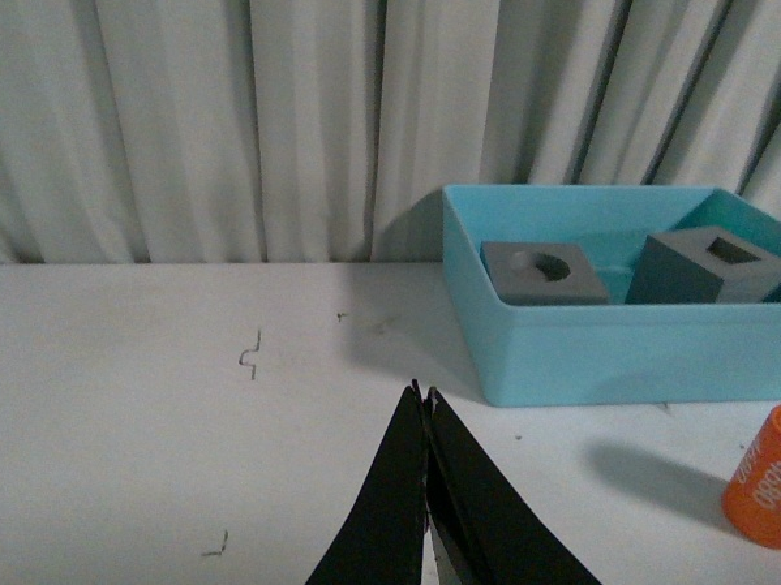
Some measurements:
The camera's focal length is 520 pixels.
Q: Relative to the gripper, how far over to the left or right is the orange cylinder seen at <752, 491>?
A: Around 232 mm to the right.
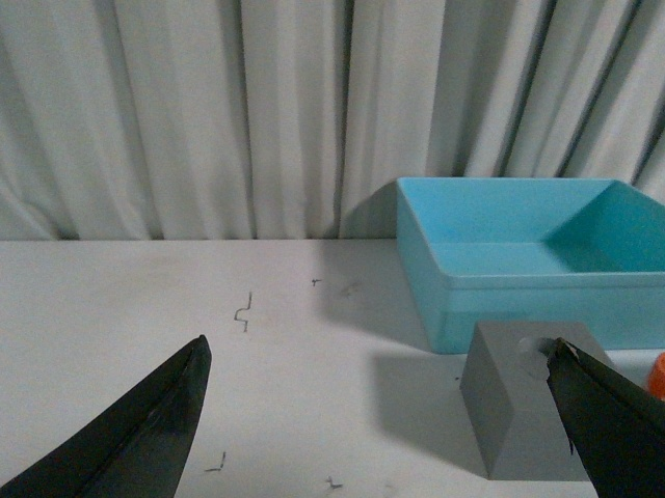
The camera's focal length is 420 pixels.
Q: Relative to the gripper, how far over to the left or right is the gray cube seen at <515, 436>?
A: Around 116 mm to the right.
